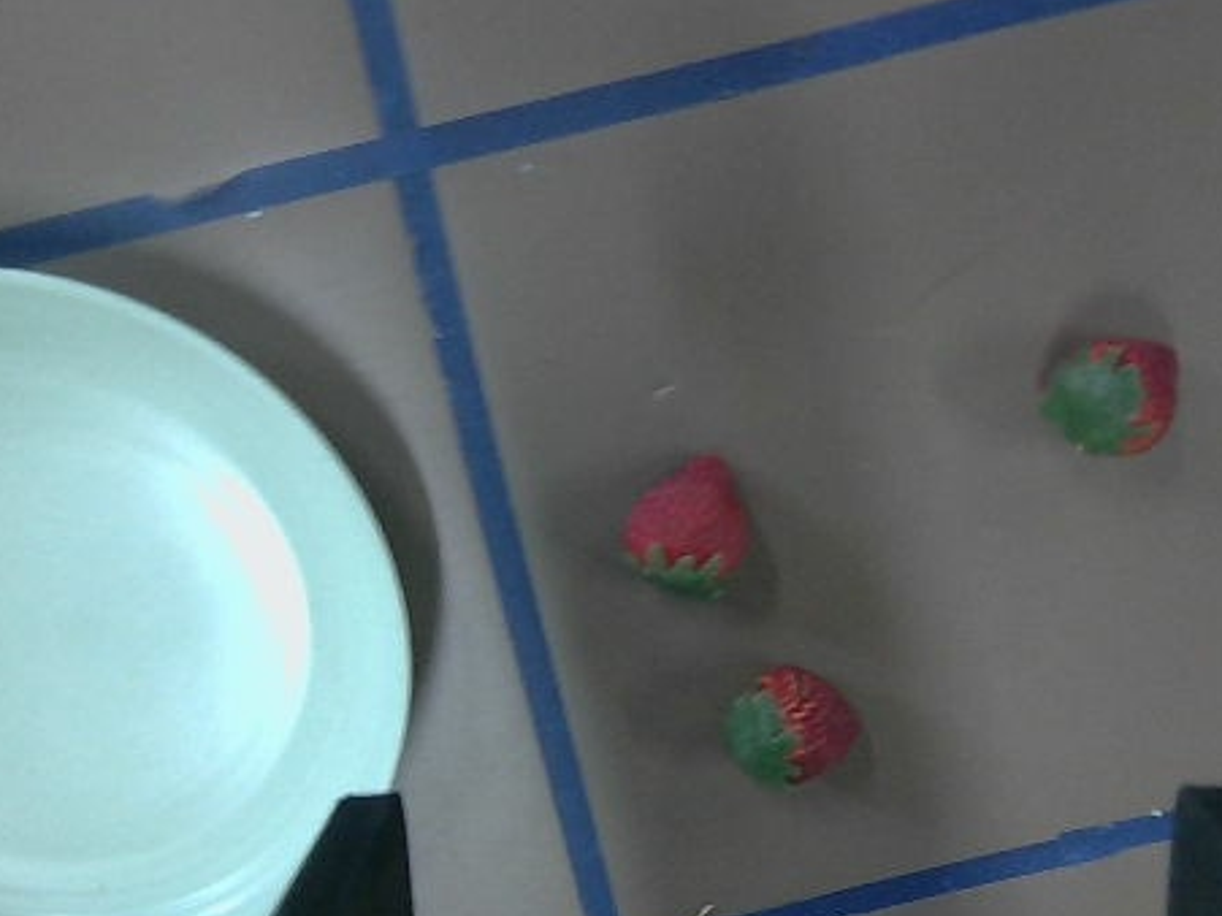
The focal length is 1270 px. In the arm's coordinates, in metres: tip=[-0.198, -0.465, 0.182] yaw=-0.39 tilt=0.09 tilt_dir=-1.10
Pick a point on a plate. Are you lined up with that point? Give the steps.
Plate: pixel (112, 643)
Going straight down, the gripper lands at: (710, 489)
Offset right in the picture: about -0.159 m
Offset up in the picture: about -0.039 m
Picture right, in the arm's axes = (cos(yaw), sin(yaw)) = (cos(-0.39), sin(-0.39)) = (0.925, -0.380)
Picture up, in the arm's axes = (-sin(yaw), cos(yaw)) = (0.380, 0.925)
Move = offset right * picture right + offset up * picture up = -0.159 * (0.925, -0.380) + (-0.039) * (0.380, 0.925) = (-0.162, 0.024) m
Target = tip + move = (-0.198, -0.465) + (-0.162, 0.024) = (-0.360, -0.441) m
Length of the move = sqrt((-0.162)^2 + 0.024^2) = 0.164 m
Lined up (within 0.02 m)? 0.164 >= 0.02, so no
